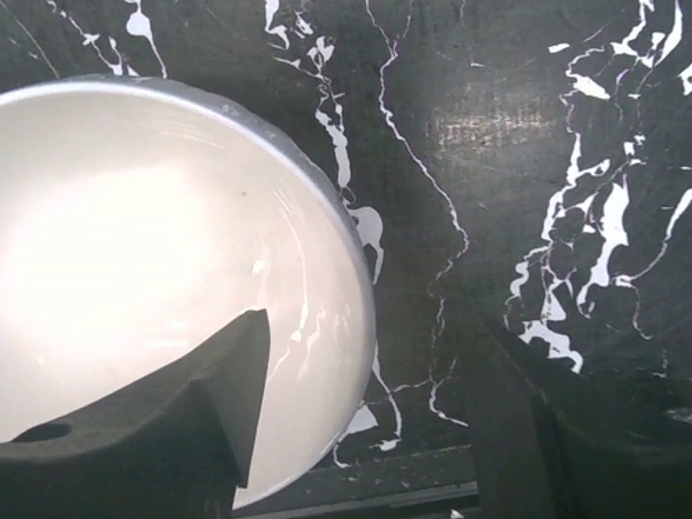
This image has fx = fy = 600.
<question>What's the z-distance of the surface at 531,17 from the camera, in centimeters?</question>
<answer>17 centimeters</answer>
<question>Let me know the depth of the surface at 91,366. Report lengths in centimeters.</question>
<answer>18 centimeters</answer>
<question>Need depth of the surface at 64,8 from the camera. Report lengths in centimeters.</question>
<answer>17 centimeters</answer>
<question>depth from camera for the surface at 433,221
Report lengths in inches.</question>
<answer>8 inches</answer>
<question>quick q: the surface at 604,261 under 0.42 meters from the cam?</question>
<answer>Yep</answer>
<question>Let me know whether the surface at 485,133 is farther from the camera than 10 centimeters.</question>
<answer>Yep</answer>
